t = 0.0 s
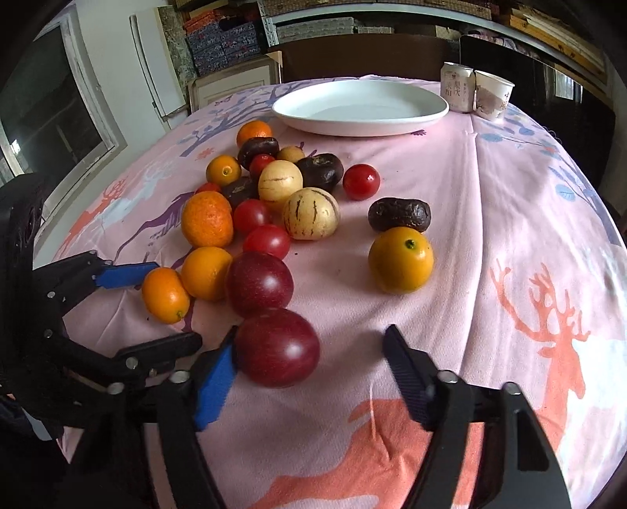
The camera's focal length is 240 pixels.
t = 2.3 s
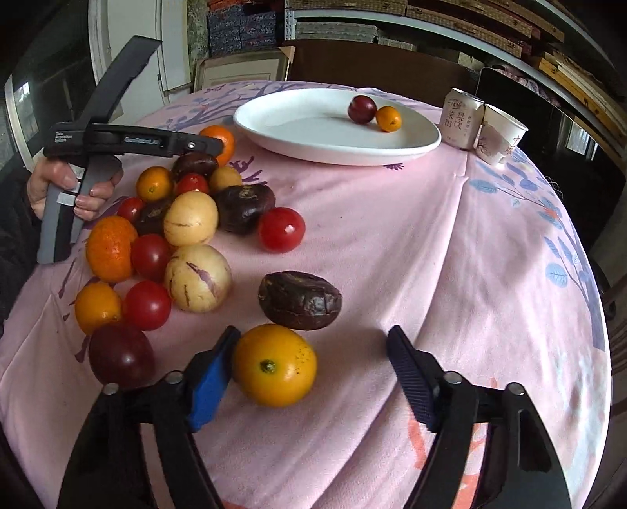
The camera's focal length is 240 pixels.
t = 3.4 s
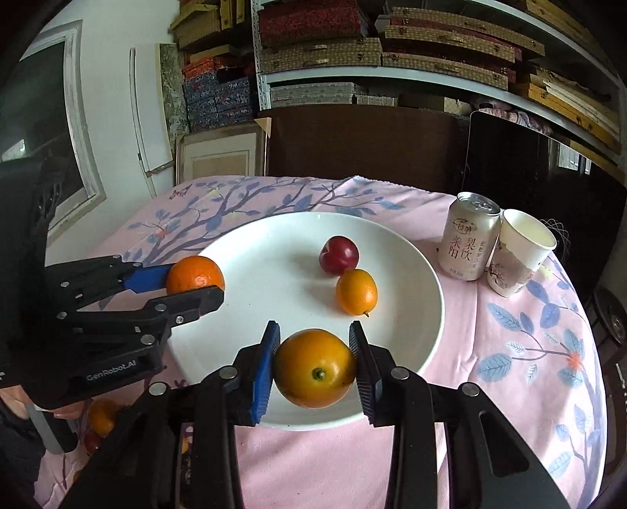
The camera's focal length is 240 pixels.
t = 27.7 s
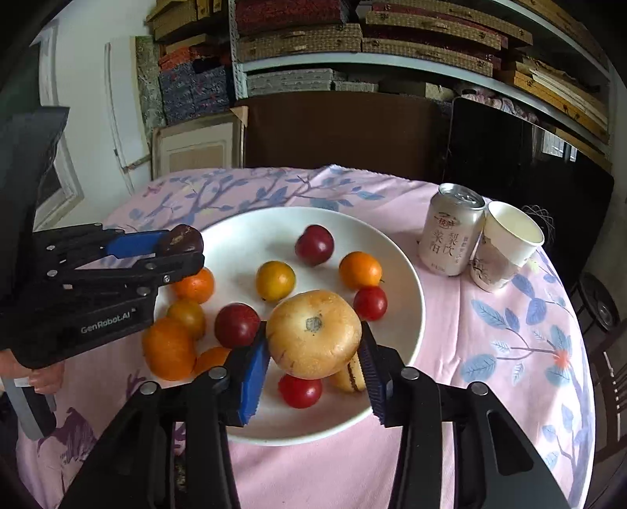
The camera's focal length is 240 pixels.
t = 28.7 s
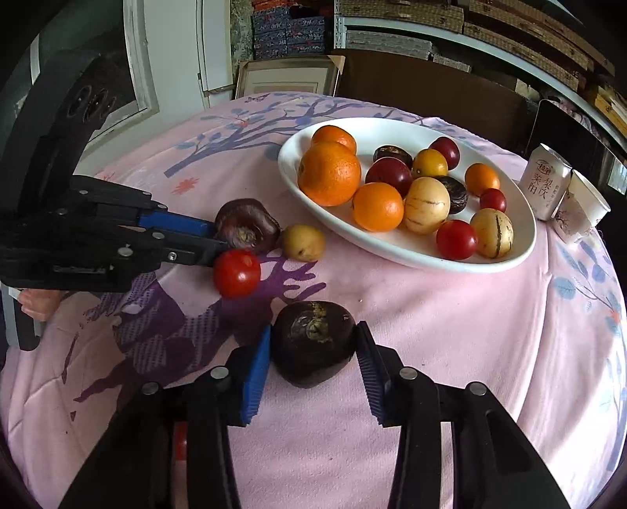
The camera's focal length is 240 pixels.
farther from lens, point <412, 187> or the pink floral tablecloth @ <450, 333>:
point <412, 187>
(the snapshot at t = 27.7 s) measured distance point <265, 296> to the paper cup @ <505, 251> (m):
0.232
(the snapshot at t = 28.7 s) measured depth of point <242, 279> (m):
0.132
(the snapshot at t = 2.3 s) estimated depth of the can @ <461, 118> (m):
0.249
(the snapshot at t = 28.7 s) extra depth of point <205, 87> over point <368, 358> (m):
0.883
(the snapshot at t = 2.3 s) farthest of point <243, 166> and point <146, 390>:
point <243, 166>
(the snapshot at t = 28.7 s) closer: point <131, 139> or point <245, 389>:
point <245, 389>
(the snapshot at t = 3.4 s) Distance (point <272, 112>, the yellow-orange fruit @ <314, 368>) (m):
1.161
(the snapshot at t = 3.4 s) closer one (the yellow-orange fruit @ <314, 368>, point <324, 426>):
yellow-orange fruit @ <314, 368>
